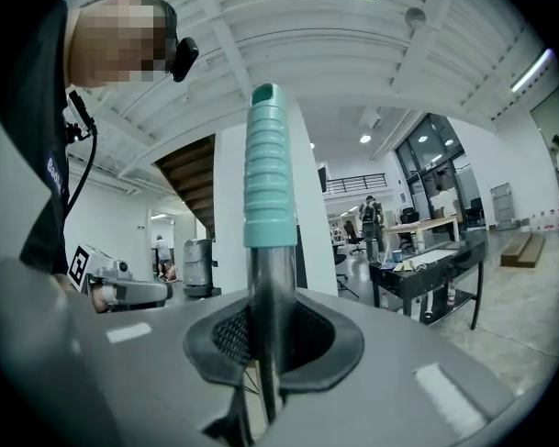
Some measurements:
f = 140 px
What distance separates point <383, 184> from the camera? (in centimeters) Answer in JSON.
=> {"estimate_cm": 589.4}
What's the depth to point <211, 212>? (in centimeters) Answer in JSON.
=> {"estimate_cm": 286.8}
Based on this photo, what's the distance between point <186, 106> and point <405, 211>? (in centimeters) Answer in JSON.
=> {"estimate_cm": 469.3}
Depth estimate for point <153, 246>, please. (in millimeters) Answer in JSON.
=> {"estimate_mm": 3850}
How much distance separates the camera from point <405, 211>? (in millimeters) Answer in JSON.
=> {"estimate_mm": 2749}
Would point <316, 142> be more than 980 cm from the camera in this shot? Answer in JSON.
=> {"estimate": false}
